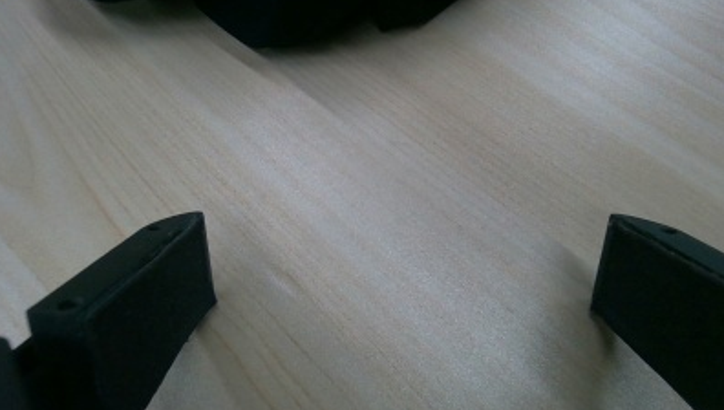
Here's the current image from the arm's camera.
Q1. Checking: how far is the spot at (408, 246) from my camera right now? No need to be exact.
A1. 0.10 metres

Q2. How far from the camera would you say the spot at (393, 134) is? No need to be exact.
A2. 0.12 metres

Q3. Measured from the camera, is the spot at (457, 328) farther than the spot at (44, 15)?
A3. Nope

